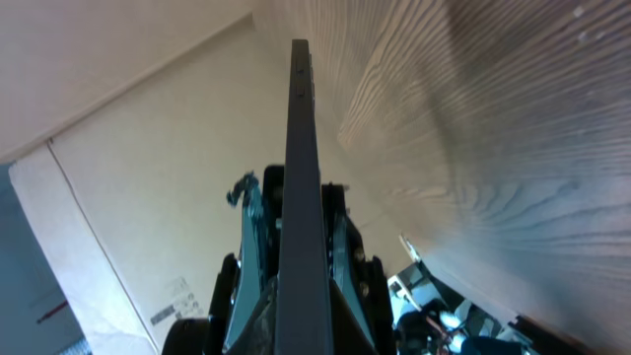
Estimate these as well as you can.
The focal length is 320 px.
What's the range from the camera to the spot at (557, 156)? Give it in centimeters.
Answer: 19 centimeters
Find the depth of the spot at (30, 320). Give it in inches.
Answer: 101 inches
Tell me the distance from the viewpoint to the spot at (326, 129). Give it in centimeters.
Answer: 84 centimeters
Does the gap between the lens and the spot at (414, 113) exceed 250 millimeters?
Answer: Yes
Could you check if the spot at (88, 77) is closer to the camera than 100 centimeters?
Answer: Yes
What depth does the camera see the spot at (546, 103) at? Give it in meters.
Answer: 0.17 meters
